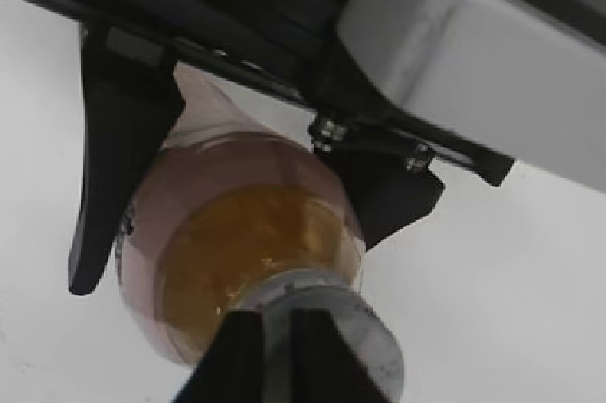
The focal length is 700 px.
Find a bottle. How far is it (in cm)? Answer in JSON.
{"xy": [243, 222], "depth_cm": 14.7}
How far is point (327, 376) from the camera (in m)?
0.09
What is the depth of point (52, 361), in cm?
33.9
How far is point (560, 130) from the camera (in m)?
0.12
